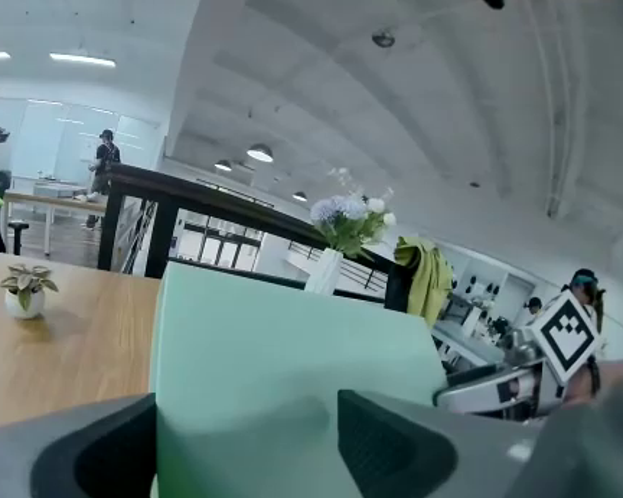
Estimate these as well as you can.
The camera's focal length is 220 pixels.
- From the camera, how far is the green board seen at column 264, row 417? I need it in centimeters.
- 7.1 centimeters
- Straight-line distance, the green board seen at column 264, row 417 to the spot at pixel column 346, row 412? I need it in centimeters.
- 3.4 centimeters
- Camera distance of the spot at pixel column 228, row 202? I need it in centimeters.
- 61.3 centimeters
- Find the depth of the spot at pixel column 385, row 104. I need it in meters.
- 3.761 meters
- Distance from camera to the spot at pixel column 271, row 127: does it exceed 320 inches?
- no
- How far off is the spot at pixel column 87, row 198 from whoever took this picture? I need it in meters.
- 1.086 meters
